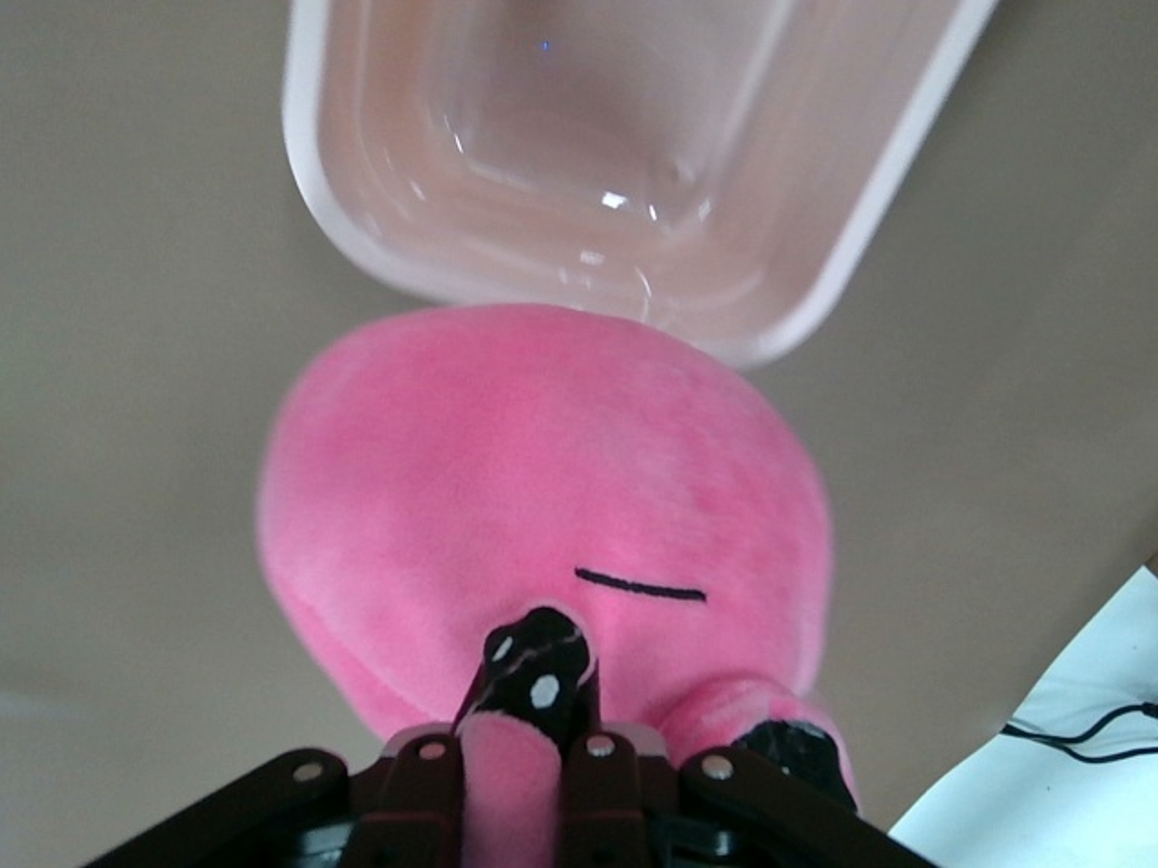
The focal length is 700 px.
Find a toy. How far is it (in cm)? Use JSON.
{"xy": [540, 487], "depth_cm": 18.6}
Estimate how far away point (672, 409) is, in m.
0.208
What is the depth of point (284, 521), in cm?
19.6
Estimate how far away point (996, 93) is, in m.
0.386
